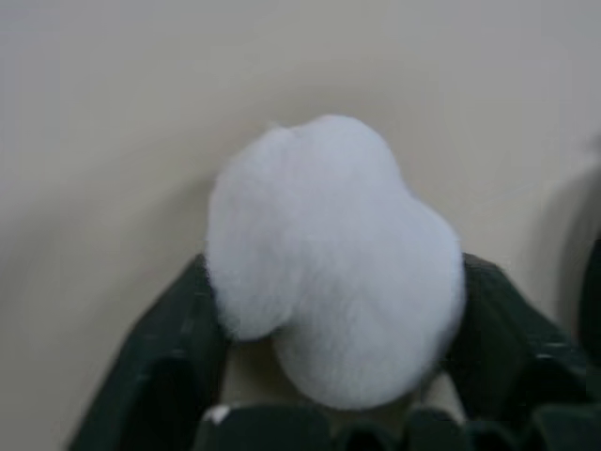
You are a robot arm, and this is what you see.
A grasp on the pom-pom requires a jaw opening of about 4.9 centimetres.
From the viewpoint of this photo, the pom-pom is 6.7 centimetres away.
